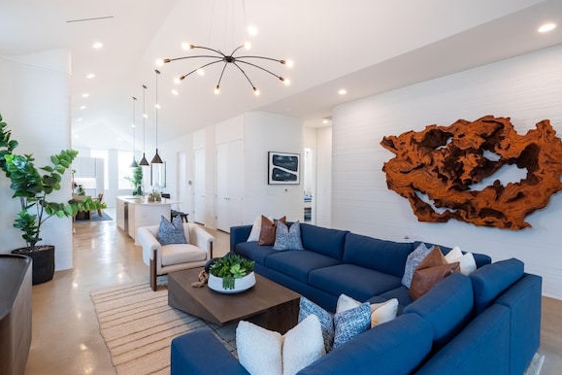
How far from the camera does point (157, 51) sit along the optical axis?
19.1 ft

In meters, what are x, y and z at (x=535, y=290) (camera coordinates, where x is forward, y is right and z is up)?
(2.02, 1.83, -0.74)

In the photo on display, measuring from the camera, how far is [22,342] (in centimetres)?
193

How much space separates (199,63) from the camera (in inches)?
218

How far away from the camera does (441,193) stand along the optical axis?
3983 mm

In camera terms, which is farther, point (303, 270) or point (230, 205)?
point (230, 205)

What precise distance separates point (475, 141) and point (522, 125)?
539 mm

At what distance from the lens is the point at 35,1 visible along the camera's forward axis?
118 inches

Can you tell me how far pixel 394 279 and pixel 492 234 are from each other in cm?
196

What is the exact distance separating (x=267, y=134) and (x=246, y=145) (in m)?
0.55

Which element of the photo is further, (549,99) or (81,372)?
(549,99)

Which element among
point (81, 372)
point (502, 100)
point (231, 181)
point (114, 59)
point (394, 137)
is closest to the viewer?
point (81, 372)

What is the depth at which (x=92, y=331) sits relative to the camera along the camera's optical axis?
2.63 meters

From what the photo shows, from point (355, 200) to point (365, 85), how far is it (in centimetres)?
203

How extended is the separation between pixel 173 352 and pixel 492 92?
177 inches

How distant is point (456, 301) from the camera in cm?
146

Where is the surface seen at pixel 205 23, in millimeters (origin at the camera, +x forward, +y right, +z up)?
(4553, -1213, 2627)

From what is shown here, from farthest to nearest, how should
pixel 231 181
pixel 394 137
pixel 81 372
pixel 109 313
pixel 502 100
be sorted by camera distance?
1. pixel 231 181
2. pixel 394 137
3. pixel 502 100
4. pixel 109 313
5. pixel 81 372

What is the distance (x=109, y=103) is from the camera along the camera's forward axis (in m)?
9.38

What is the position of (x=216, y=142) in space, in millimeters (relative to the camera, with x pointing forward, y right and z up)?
(7956, -1789, 1264)

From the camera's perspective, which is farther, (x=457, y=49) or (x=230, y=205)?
(x=230, y=205)

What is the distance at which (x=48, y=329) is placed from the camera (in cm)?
265

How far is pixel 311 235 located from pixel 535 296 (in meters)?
2.33
